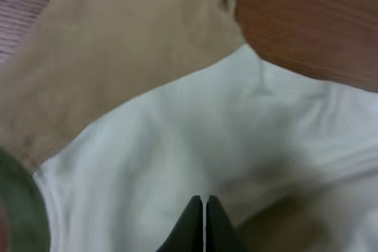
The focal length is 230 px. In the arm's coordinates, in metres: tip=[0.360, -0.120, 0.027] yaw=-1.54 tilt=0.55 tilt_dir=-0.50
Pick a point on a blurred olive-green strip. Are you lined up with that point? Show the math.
Blurred olive-green strip: pixel (10, 189)
Going straight down, the gripper lands at: (187, 185)
Offset right in the image ≈ -0.083 m
Offset up in the image ≈ 0.005 m
Image right, in the arm's axes = (cos(yaw), sin(yaw)) = (cos(-1.54), sin(-1.54)) = (0.031, -1.000)
Image up, in the arm's axes = (-sin(yaw), cos(yaw)) = (1.000, 0.031)
Move = offset right × image right + offset up × image up = -0.083 × (0.031, -1.000) + 0.005 × (1.000, 0.031) = (0.002, 0.083) m
New position = tip + move = (0.360, -0.120) + (0.002, 0.083) = (0.362, -0.037) m
Length of the move = √(0.002² + 0.083²) = 0.083 m
Lined up (within 0.02 m)? 0.083 ≥ 0.02, so no
